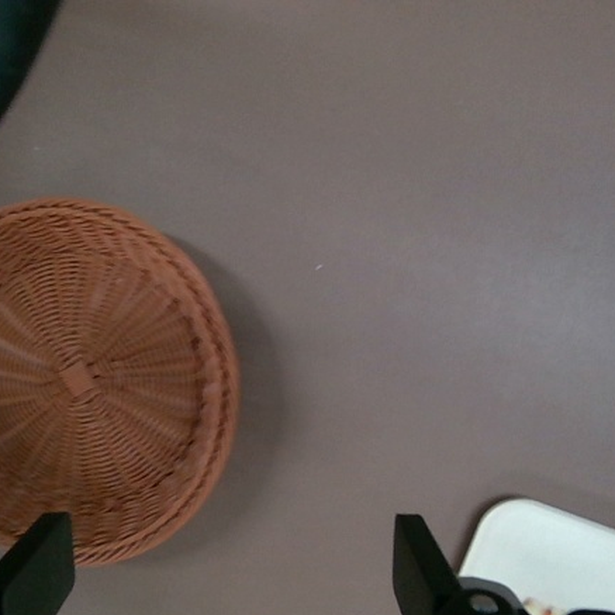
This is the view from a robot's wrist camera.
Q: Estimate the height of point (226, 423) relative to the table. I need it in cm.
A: 5.9 cm
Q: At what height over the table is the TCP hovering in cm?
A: 29.2 cm
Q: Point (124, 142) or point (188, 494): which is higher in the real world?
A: point (188, 494)
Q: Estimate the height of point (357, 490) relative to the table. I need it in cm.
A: 0.0 cm
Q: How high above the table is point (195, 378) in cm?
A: 1.8 cm
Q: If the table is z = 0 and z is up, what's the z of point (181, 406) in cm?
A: 1.8 cm
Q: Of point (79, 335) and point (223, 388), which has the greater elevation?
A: point (223, 388)
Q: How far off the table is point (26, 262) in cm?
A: 2.1 cm
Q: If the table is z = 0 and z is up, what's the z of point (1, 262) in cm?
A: 3.0 cm
